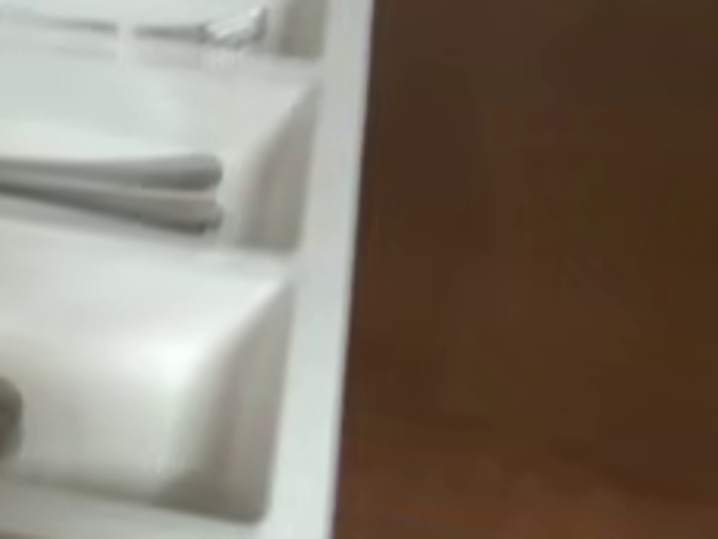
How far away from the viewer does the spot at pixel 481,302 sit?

41.3 cm

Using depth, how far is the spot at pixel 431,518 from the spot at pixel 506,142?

19.0 cm

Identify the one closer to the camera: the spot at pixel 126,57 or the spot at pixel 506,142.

the spot at pixel 126,57

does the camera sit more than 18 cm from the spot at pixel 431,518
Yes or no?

yes

